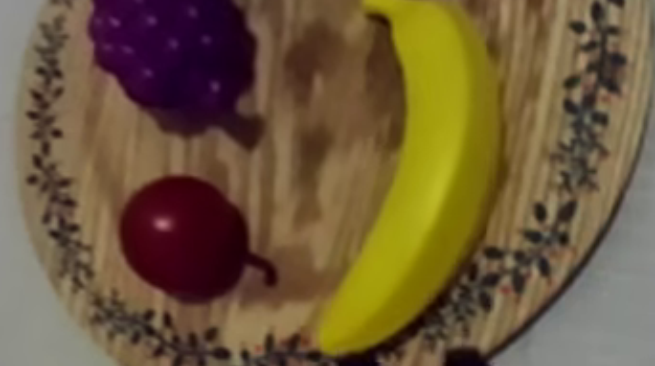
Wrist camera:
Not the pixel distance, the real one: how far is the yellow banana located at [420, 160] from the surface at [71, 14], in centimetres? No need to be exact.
25
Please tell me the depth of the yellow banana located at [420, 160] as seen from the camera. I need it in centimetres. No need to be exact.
27
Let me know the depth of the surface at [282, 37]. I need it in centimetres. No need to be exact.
36
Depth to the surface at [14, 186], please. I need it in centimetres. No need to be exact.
41
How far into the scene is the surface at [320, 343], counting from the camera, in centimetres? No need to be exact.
29
